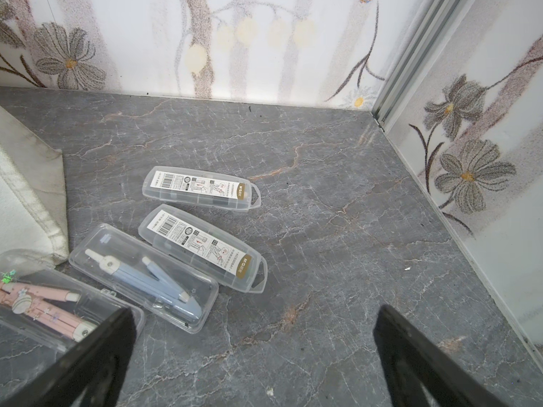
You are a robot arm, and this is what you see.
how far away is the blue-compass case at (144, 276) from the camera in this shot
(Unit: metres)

approximately 0.234 metres

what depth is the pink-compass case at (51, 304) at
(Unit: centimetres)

approximately 20.4 centimetres

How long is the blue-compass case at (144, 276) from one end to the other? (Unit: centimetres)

approximately 14.5 centimetres

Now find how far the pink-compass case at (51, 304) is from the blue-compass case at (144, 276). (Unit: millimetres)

approximately 73 millimetres

